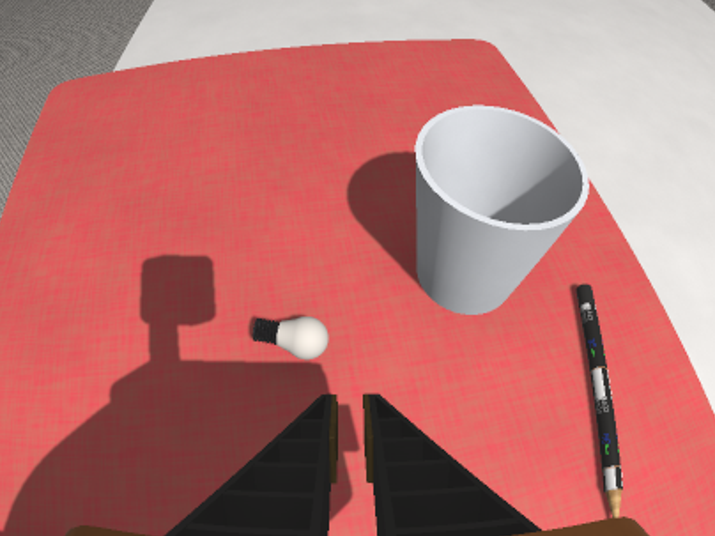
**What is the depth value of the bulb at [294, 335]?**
0.228 m.

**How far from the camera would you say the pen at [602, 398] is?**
0.223 m.

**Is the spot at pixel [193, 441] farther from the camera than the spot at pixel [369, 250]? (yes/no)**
No.

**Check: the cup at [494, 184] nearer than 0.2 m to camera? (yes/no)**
No.

